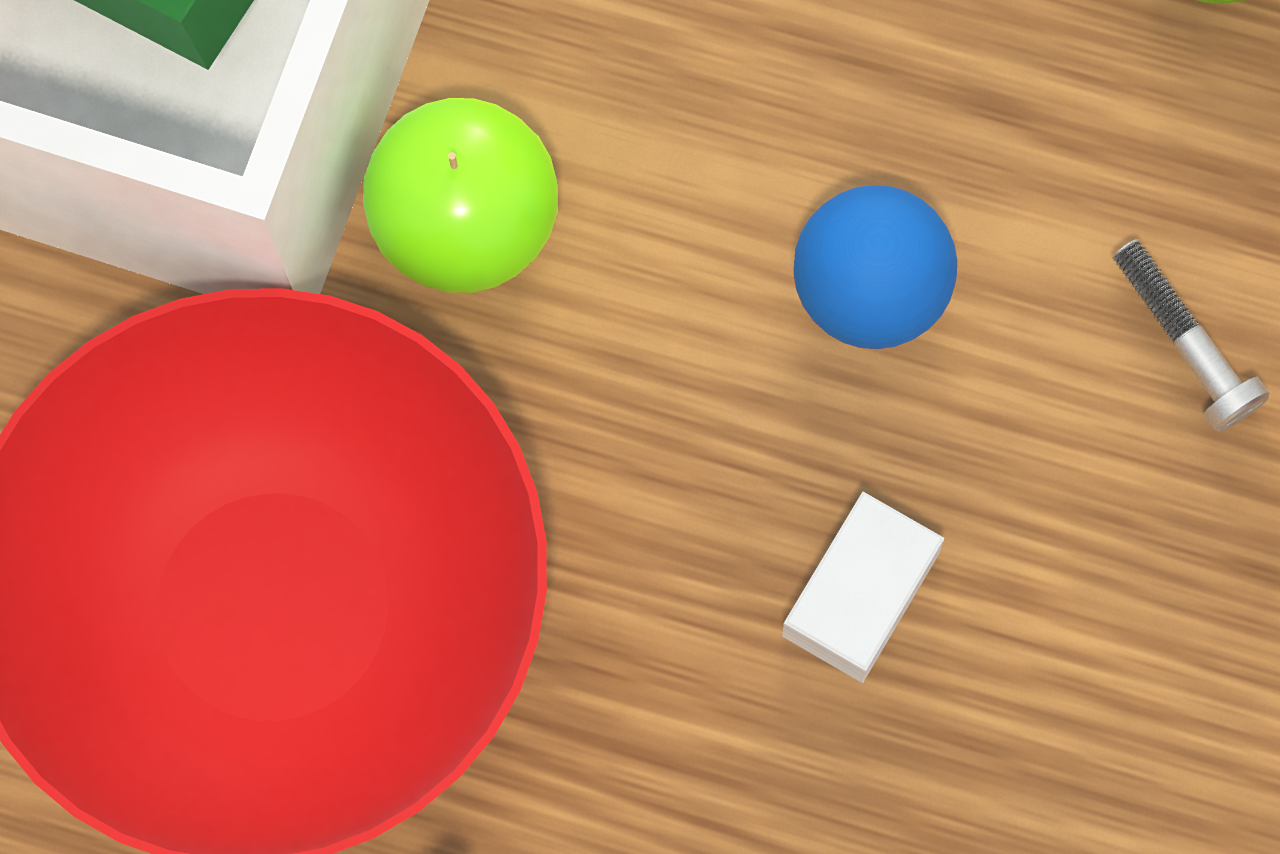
Operator: Does the bolt near column 1191, row 341 sit beyond the 80cm mark from the camera?
A. Yes
B. No
Robot: A
Operator: The bowl near column 260, row 575 is how far from the camera?
A. 40.6cm
B. 68.2cm
C. 114.6cm
Robot: C
Operator: distance from the ball near column 875, row 267 to the bolt near column 1191, row 341?
A. 4.3cm
B. 7.2cm
C. 19.7cm
D. 11.9cm
Robot: D
Operator: Camera distance of the ball near column 875, row 267?
A. 74.6cm
B. 111.7cm
Robot: B
Operator: What distance is the block near column 862, row 587 from the camera at?
A. 73.7cm
B. 111.9cm
Robot: B
